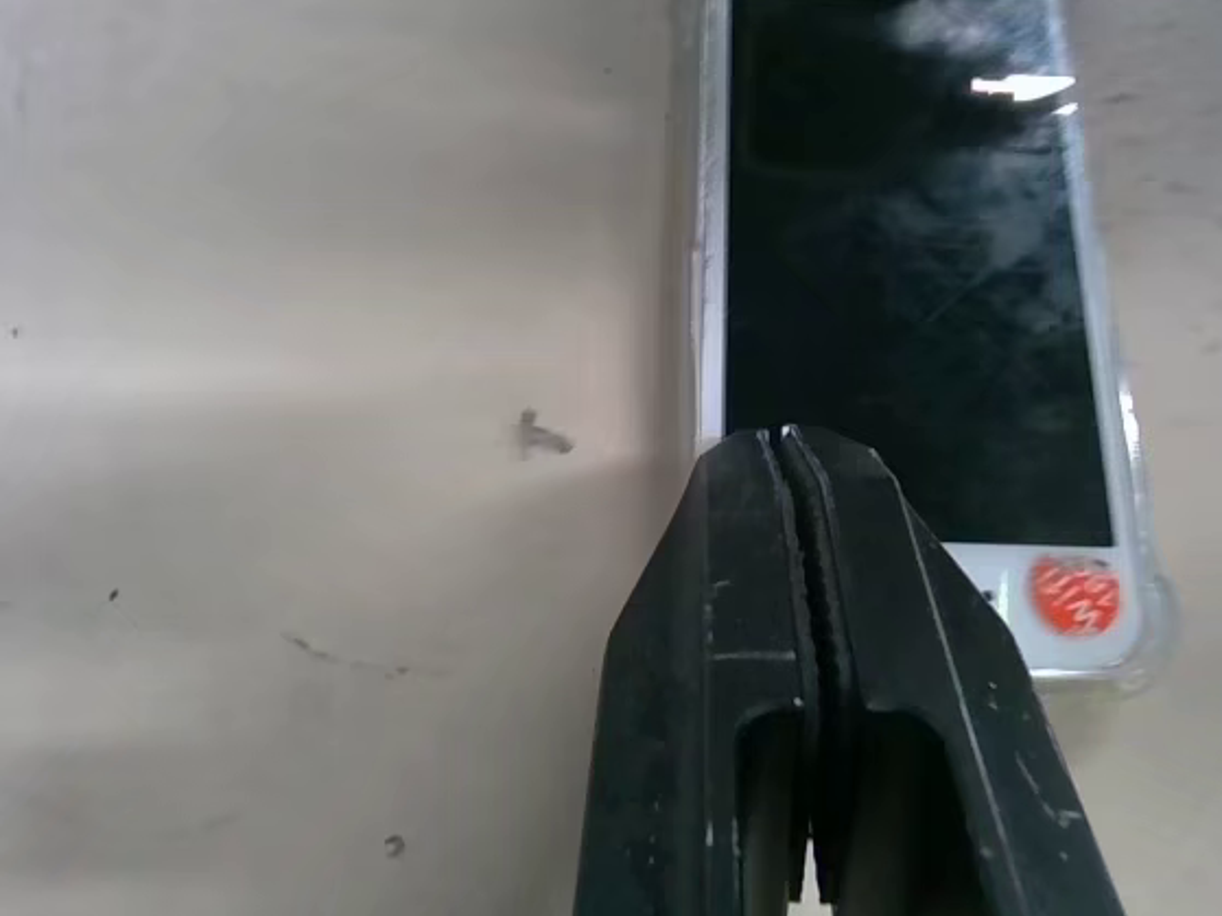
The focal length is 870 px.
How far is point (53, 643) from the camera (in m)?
0.103
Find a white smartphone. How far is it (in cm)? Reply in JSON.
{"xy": [901, 272], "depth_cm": 11.9}
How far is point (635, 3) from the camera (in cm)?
14.5
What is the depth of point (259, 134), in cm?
13.2
